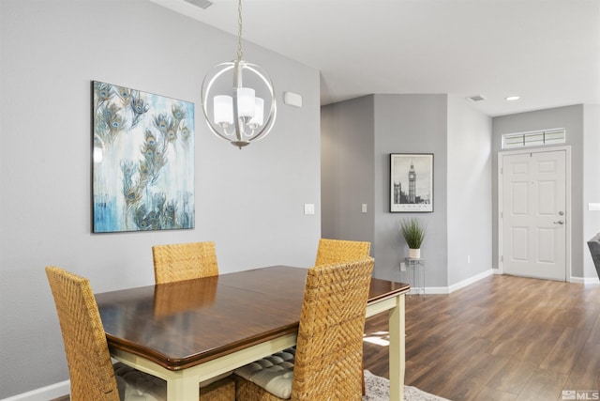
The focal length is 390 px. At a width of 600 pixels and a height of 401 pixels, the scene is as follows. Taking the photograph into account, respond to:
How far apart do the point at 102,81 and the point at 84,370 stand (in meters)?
1.89

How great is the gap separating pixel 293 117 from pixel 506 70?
242cm

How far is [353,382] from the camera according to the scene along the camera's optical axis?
168 centimetres

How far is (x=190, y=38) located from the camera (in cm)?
304

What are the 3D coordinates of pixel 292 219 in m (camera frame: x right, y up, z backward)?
(-0.08, -0.19, -3.88)

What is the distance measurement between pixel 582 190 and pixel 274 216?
477 centimetres

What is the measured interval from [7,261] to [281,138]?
238cm

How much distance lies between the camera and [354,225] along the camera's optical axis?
17.4ft

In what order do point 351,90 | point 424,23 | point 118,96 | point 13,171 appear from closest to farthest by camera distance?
point 13,171, point 118,96, point 424,23, point 351,90

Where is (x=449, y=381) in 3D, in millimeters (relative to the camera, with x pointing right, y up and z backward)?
(990, -1198, -2562)

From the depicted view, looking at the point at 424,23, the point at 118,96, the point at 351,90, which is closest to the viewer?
the point at 118,96

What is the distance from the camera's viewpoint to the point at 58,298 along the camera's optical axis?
1.45 m

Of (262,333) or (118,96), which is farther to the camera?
(118,96)

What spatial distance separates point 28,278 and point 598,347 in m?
4.15

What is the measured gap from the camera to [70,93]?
240cm

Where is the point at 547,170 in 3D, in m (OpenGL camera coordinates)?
(3.80, 0.46, -5.95)

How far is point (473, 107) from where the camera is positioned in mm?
5820

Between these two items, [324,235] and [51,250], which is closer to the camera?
[51,250]

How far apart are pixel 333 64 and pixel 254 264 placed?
7.25 ft

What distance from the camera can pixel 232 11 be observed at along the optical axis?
294 cm

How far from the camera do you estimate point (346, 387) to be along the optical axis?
5.38ft

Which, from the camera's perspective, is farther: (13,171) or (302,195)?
(302,195)

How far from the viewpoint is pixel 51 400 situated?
2.31 metres
